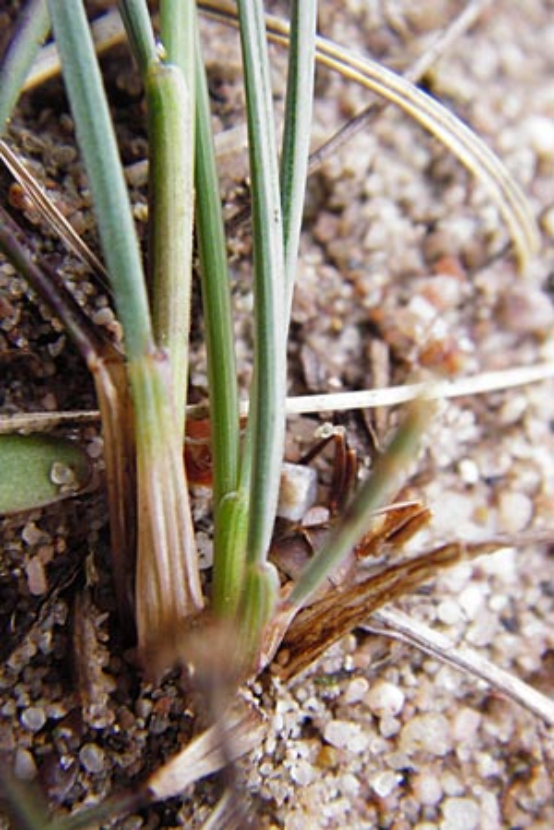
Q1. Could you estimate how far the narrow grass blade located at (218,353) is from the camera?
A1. approx. 2.7 in

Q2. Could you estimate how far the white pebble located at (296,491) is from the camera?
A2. approx. 3.0 in

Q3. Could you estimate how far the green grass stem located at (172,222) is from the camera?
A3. approx. 2.7 in

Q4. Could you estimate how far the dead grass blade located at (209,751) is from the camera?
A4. approx. 2.6 in

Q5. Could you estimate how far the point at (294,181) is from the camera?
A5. approx. 2.8 in

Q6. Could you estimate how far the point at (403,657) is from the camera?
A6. approx. 3.1 in

